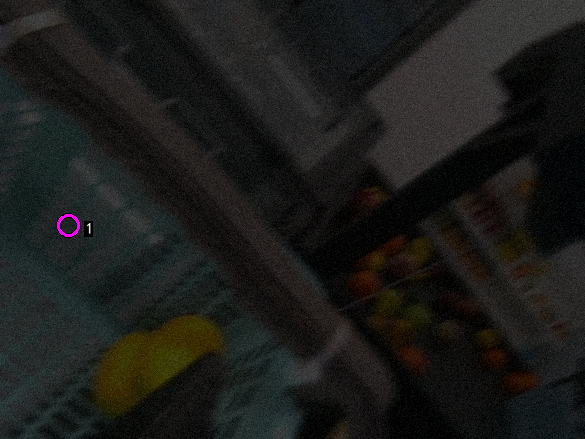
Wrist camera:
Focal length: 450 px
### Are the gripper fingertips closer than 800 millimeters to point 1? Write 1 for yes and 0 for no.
1

